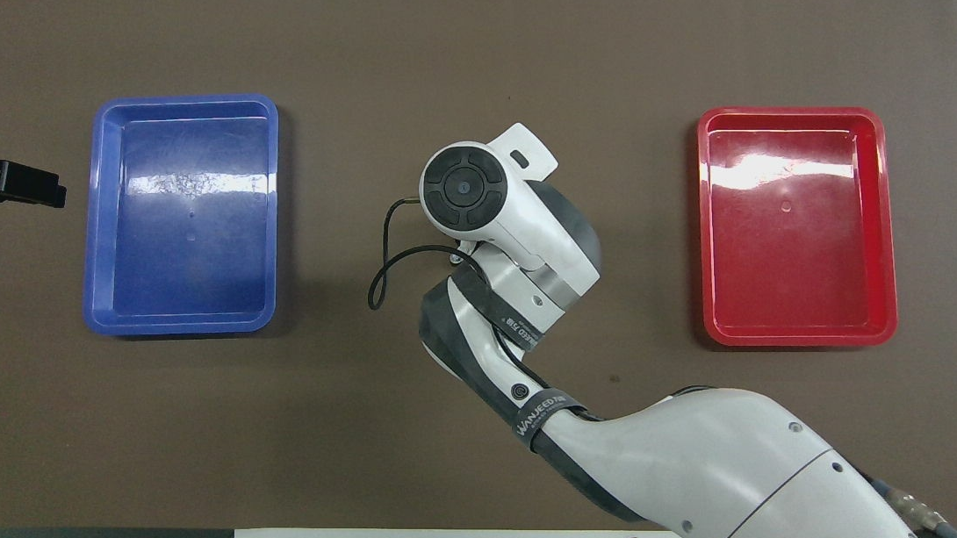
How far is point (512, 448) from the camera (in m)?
0.82
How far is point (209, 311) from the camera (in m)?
0.84
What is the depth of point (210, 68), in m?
0.88
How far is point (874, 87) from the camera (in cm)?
88.3
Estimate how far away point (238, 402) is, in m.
0.83
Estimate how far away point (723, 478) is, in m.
0.36
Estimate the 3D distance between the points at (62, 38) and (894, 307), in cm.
125.1
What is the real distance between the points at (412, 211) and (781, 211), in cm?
52.6
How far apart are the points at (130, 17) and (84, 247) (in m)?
0.35
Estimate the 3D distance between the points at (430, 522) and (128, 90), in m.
0.76
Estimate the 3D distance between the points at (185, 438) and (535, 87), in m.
0.69
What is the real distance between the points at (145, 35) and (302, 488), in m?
0.69
